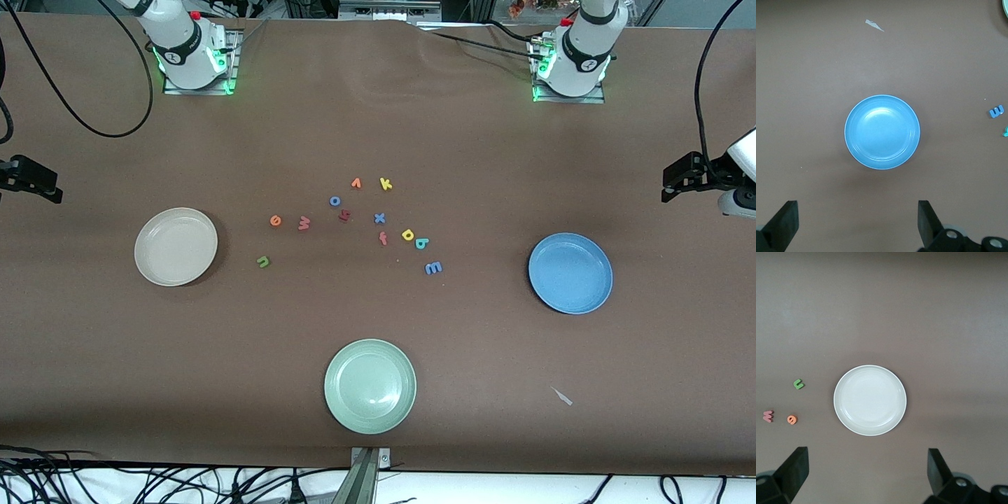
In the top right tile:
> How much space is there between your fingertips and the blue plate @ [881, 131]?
About 393 millimetres.
